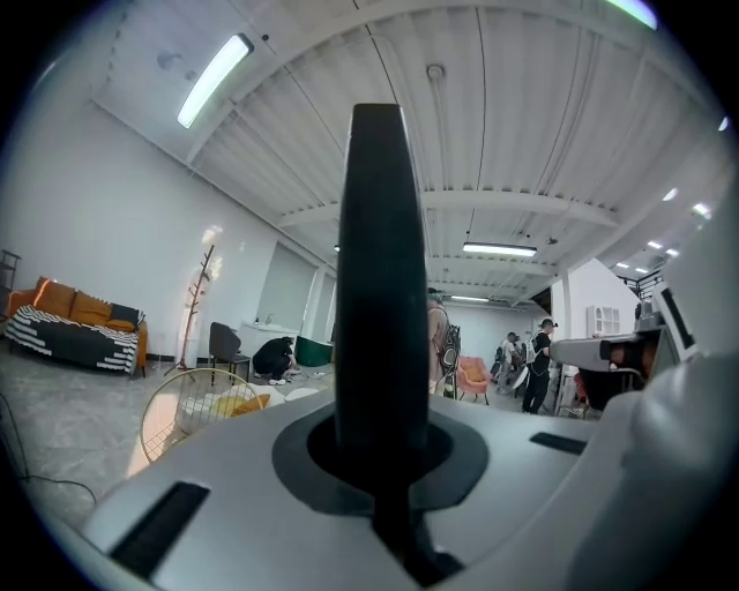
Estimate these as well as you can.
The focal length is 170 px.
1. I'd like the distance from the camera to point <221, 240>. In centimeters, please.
224.8
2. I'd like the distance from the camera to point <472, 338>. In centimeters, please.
450.9
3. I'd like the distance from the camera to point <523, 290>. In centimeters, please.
393.4
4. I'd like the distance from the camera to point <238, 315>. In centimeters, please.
263.0
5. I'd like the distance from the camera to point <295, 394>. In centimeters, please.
122.7
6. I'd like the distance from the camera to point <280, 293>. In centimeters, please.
355.4
